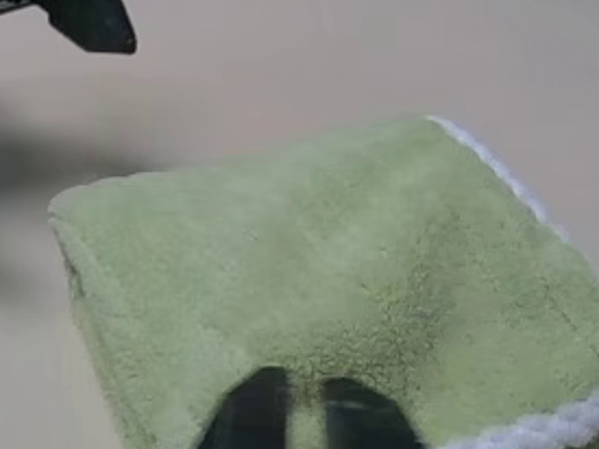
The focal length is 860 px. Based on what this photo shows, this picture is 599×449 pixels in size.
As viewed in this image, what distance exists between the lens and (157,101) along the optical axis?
427mm

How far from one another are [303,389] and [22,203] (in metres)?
0.19

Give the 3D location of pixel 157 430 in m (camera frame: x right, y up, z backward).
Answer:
(-0.030, -0.044, -0.177)

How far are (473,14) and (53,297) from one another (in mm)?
374

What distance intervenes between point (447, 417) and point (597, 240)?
0.17 m

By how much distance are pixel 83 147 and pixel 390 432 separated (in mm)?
303

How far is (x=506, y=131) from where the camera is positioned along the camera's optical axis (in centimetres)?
42.1

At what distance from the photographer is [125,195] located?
0.25m

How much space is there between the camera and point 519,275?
0.23 meters

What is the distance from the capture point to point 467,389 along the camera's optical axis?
207 mm

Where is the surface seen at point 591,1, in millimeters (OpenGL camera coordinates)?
(187, 142, -602)

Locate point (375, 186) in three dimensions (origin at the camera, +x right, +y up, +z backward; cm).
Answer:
(2.1, 1.0, -24.9)

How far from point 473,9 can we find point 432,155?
344 millimetres

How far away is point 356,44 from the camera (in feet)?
1.68

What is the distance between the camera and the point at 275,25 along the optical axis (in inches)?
20.90

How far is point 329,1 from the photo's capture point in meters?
0.58

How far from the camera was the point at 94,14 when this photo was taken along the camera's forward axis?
32.5cm
